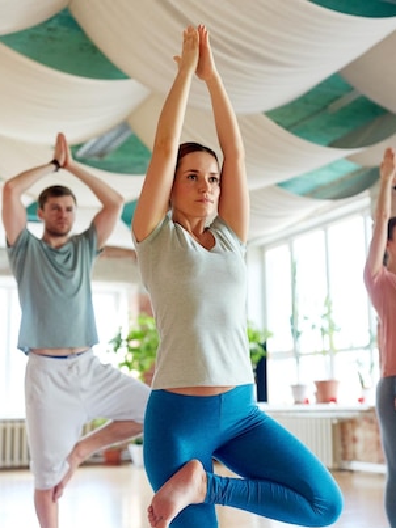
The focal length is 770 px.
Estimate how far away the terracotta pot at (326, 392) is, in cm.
829.7
